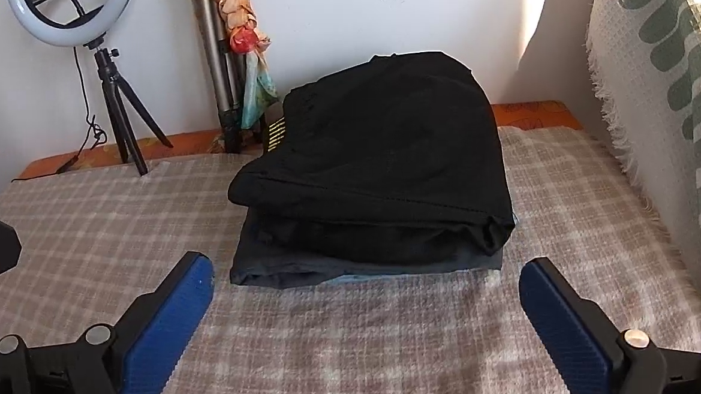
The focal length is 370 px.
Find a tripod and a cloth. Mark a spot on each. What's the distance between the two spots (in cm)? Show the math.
Tripod: pixel (110, 78), depth ≈ 45.7 cm
Cloth: pixel (387, 170), depth ≈ 30.1 cm
Difference across the image ≈ 42.1 cm
Depth difference = 45.7 − 30.1 = 15.6 cm
Distance = √(difference across the image² + depth difference²) = √(42.1² + 15.6²) = 44.9 cm
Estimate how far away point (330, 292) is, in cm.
32.1
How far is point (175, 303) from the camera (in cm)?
7.8
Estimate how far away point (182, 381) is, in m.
0.250
